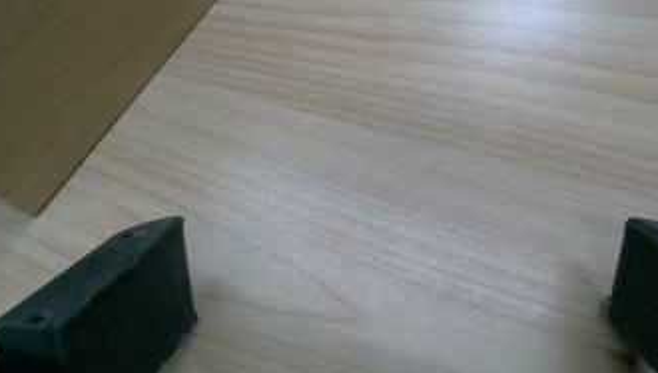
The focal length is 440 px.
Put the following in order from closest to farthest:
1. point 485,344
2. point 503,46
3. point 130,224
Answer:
point 485,344, point 130,224, point 503,46

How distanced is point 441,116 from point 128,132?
0.087 meters

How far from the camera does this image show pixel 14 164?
10.5cm

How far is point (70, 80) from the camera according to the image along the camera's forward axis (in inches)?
4.30

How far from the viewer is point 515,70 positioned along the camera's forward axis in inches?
4.95

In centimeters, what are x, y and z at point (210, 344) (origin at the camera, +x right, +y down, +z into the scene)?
(-2.5, 3.4, 9.4)

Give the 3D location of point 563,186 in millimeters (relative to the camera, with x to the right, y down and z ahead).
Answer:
(60, 0, 106)

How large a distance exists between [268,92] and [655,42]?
0.119 m

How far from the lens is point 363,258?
10.1 centimetres

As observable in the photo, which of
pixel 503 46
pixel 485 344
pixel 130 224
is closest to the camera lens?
pixel 485 344

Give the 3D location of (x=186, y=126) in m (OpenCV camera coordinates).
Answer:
(-0.039, -0.016, 0.124)

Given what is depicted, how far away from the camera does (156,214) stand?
111 mm

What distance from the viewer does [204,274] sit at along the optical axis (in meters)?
0.102

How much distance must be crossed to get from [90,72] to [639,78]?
0.496 ft

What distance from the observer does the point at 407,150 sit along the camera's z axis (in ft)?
0.377

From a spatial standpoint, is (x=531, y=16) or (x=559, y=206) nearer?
(x=559, y=206)

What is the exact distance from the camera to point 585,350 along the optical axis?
8.7cm

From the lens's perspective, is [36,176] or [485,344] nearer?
[485,344]

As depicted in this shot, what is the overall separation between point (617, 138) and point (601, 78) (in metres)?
0.021

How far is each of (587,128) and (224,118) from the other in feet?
0.329

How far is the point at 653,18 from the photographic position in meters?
0.132

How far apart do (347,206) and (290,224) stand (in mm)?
15
